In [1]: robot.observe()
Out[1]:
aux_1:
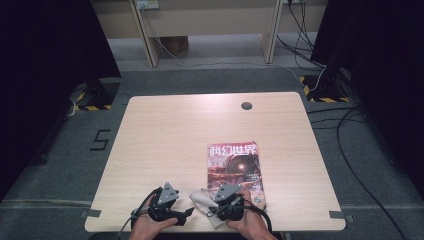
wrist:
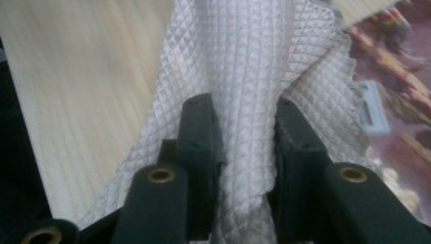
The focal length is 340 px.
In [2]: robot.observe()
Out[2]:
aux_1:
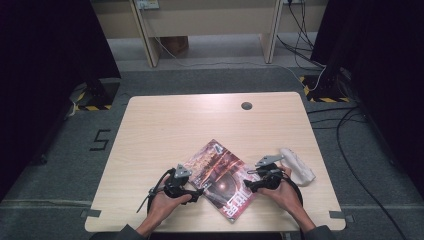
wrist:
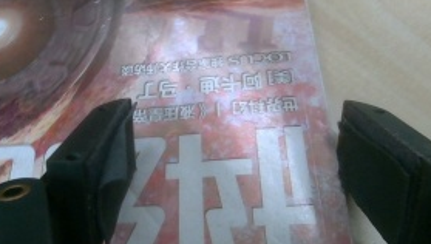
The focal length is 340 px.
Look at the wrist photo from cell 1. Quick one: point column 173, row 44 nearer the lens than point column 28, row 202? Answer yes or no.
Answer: yes
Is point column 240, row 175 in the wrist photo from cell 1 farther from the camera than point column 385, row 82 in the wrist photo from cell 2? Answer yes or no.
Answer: no
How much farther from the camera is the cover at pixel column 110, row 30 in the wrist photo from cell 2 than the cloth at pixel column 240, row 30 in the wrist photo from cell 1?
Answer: 4.4 centimeters
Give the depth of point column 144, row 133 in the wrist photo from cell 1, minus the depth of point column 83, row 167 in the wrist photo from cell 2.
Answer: 3.3 centimeters
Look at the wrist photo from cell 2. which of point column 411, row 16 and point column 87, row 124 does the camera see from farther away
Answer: point column 411, row 16
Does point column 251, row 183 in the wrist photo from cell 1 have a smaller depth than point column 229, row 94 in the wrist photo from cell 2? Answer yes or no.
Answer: yes
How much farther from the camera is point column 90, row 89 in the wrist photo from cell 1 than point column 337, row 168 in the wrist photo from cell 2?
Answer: 4.1 centimeters
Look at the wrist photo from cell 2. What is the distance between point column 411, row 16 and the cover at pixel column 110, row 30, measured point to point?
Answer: 11.7 centimeters
